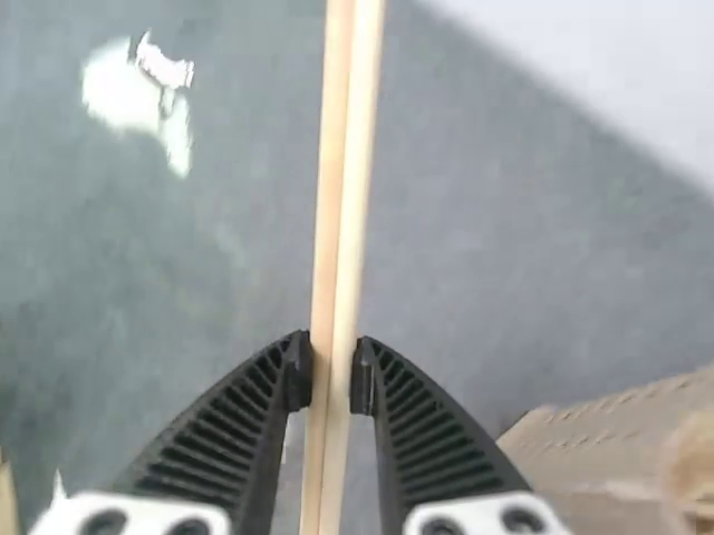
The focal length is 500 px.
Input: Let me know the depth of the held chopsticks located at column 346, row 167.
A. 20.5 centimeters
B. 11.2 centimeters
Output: B. 11.2 centimeters
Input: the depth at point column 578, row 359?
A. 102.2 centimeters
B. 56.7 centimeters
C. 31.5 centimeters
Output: C. 31.5 centimeters
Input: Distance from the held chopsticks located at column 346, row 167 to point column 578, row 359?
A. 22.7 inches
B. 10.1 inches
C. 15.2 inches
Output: B. 10.1 inches
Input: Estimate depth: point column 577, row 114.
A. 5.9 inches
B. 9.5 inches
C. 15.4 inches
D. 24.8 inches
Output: C. 15.4 inches
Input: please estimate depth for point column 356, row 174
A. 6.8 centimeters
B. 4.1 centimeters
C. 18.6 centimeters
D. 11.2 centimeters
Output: D. 11.2 centimeters
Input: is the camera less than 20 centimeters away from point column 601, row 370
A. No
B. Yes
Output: A. No
